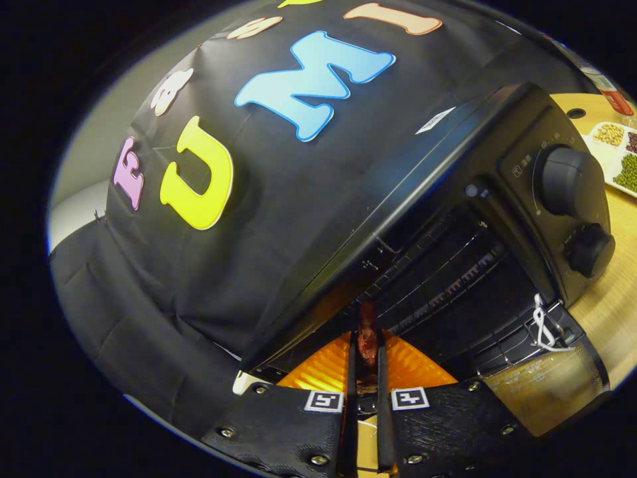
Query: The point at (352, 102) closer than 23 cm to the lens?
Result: no
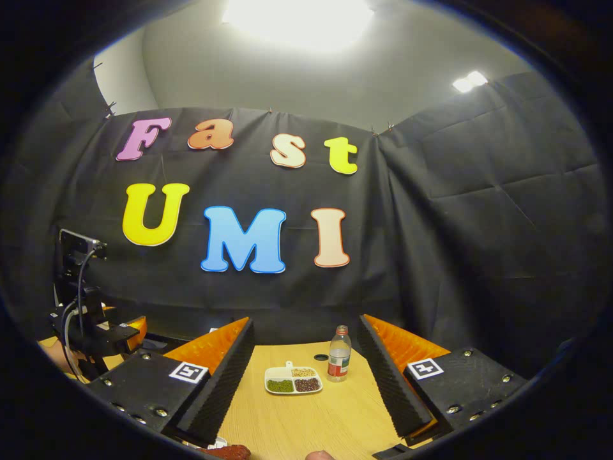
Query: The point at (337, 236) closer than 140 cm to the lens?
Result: yes
